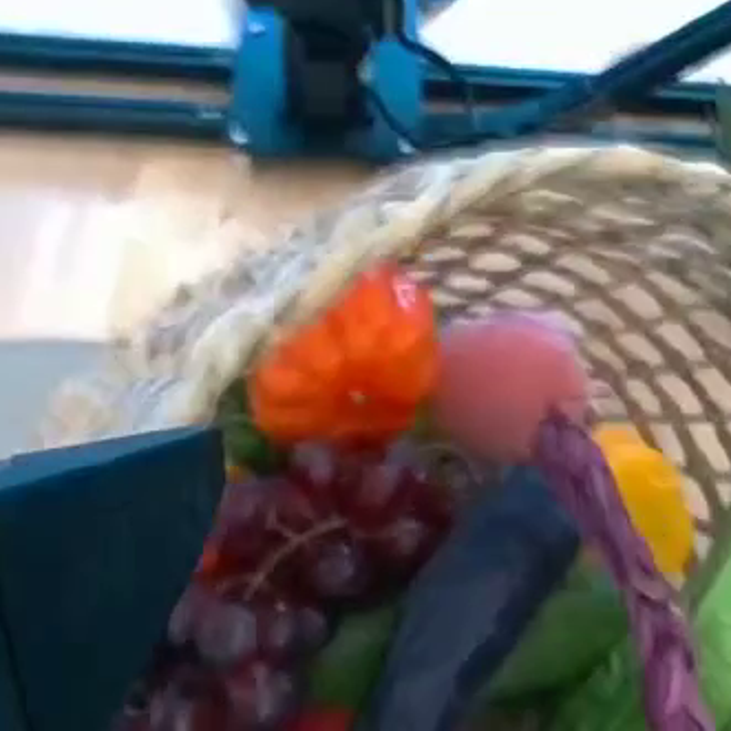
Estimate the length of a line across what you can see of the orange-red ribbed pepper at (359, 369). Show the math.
True span ≈ 7.3 cm
Endpoints: (270, 440), (432, 313)
Apparent span = sqrt((432 - 270)^2 + (440 - 313)^2) = 206 px
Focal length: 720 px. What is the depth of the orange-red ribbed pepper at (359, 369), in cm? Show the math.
Depth = focal length * true span / apparent span = 720 * 7.3 / 206 = 25.5 cm
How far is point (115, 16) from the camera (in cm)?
49.6
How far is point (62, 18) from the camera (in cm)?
48.7
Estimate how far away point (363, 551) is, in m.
0.23
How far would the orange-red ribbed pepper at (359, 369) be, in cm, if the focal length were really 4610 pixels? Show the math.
Depth = focal length * true span / apparent span = 4610 * 7.3 / 206 = 163.4 cm
